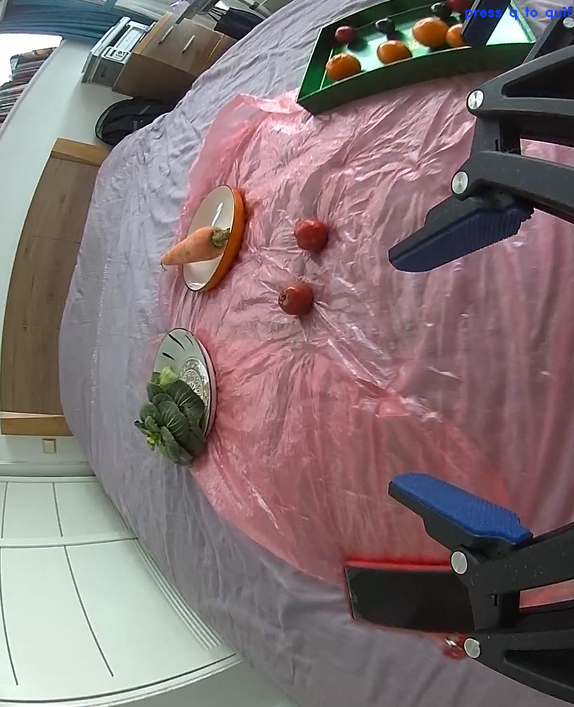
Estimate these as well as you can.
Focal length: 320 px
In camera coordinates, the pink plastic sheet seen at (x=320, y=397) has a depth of 28 cm.
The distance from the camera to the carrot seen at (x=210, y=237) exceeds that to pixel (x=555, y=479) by 28 cm.
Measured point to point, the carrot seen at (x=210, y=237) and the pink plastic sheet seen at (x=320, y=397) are 27 cm apart.
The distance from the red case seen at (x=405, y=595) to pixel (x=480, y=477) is 13 cm.
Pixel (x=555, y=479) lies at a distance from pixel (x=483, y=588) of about 15 cm.
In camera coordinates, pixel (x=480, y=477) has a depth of 18 cm.
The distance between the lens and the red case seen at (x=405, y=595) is 20 cm.
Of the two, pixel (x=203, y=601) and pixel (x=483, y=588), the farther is pixel (x=203, y=601).
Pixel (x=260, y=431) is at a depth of 33 cm.
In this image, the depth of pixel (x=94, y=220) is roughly 113 cm.
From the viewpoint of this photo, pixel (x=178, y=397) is 42 cm away.
